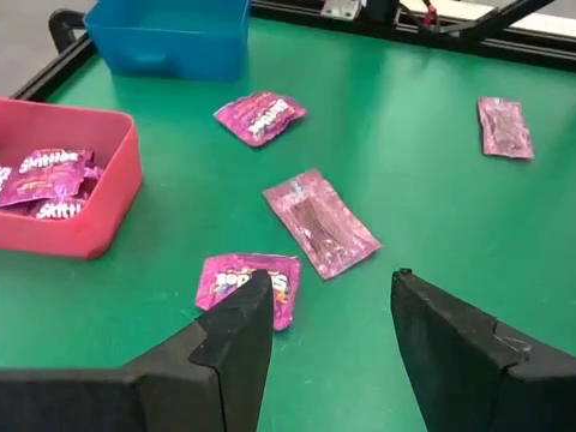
Q: Compute the depth of the spot at 39,259 in camera coordinates. Roughly is fine.
A: 13 inches.
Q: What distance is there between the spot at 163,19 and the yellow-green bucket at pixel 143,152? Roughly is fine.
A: No yellow-green bucket in this image.
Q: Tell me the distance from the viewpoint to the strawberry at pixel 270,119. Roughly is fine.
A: Not in the image.
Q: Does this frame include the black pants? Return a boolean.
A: False
